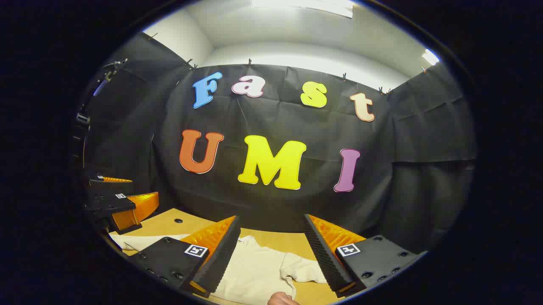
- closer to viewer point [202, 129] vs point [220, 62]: Point [202, 129]
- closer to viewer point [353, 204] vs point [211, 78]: Point [353, 204]
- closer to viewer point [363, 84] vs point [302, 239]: Point [302, 239]
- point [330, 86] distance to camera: 0.975 m
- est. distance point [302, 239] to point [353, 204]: 0.421 m
